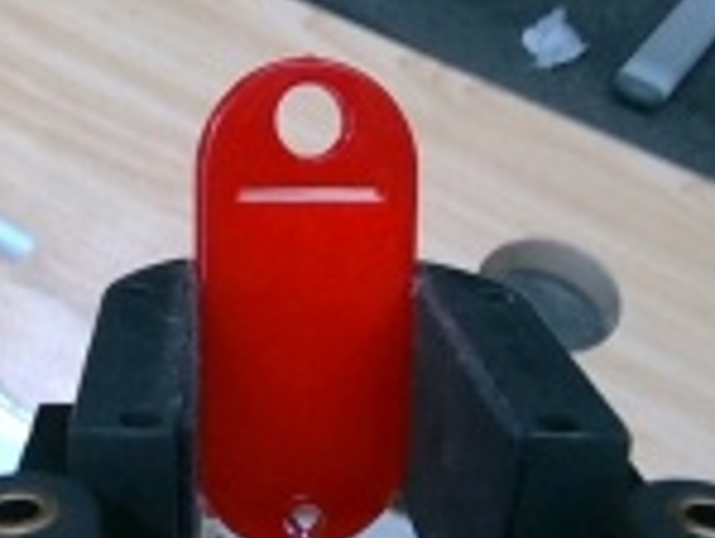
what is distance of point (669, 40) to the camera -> 1.45m
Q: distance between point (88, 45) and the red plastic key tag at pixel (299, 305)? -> 0.36m
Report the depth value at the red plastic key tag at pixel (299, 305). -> 0.11m
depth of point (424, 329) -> 0.10m
